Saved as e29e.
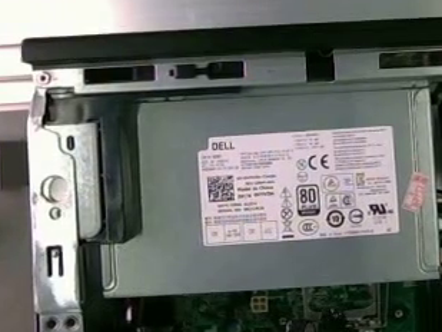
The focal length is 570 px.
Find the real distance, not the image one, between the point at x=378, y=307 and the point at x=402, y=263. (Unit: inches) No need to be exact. 6 inches
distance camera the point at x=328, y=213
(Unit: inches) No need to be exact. 9 inches
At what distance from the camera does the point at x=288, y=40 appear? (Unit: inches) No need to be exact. 8 inches
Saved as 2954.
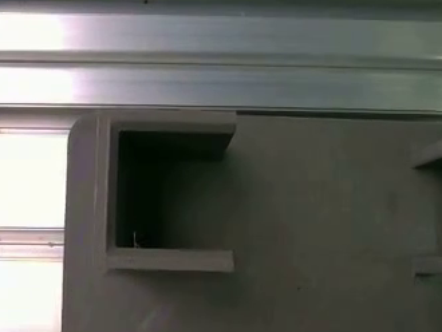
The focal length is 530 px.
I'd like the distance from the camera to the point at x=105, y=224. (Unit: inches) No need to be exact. 5 inches
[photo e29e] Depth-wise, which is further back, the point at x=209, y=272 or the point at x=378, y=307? the point at x=378, y=307
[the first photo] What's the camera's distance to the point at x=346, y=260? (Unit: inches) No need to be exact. 9 inches
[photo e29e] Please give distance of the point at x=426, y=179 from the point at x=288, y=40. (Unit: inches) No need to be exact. 3 inches
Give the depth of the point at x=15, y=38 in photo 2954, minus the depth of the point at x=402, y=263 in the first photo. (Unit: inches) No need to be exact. -2 inches
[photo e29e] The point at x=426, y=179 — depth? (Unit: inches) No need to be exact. 9 inches
